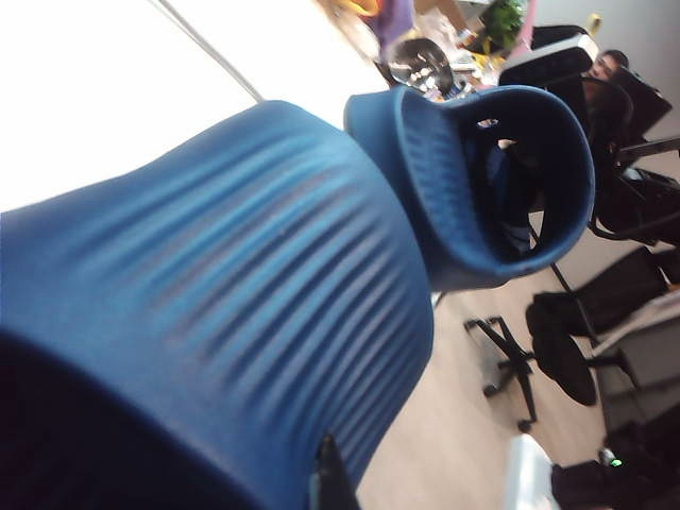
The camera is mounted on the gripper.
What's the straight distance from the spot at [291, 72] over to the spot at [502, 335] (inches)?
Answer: 136.3 in
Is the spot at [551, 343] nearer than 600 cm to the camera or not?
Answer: yes
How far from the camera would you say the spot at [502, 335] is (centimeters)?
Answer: 372.1 cm
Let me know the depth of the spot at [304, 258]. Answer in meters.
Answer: 0.102 m
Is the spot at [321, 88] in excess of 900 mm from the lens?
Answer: no
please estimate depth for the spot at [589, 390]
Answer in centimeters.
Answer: 335.5 cm
